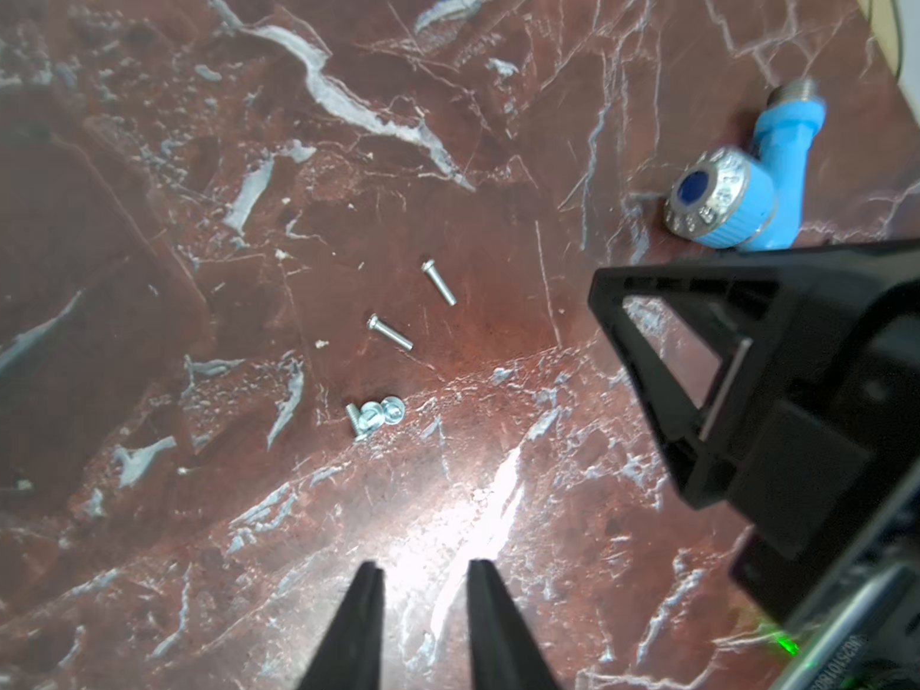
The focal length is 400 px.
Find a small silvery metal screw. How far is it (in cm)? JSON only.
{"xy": [427, 266], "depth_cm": 18.7}
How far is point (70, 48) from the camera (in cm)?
15.7
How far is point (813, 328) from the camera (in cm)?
7.9
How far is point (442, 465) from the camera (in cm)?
18.8
